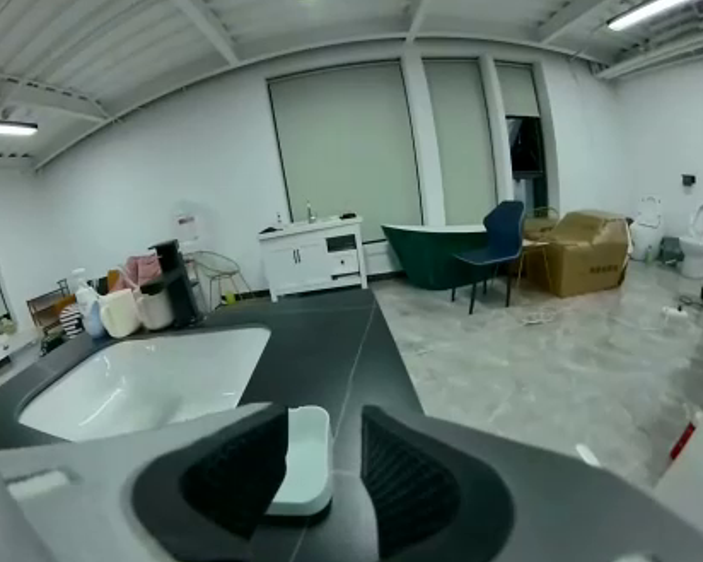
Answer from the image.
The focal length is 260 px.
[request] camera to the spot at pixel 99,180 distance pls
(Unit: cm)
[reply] ~247.2 centimetres.
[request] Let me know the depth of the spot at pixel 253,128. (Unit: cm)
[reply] ~255.9 centimetres.
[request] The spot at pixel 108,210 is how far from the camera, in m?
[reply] ~2.593 metres.
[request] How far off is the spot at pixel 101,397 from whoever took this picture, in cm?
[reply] ~35.6 centimetres.
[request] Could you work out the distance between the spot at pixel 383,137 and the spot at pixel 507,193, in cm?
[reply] ~168.7 centimetres.
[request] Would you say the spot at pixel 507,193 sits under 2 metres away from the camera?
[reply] No.
